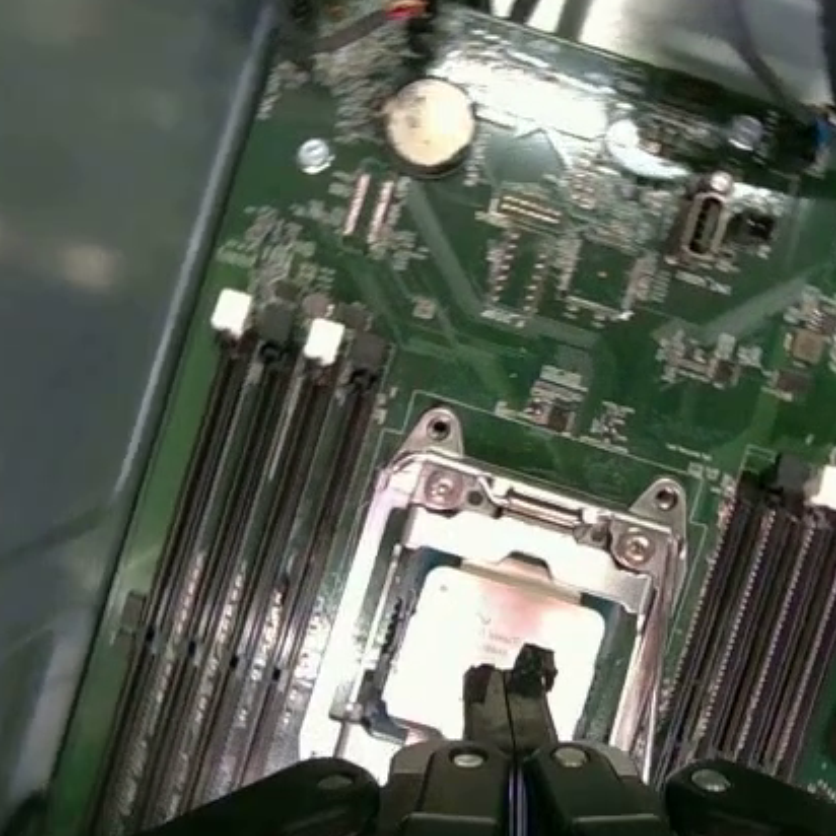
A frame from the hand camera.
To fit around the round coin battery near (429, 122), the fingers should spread 2.0 cm.
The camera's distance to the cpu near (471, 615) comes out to 18.3 cm.
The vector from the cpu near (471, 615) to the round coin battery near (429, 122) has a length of 11.3 cm.
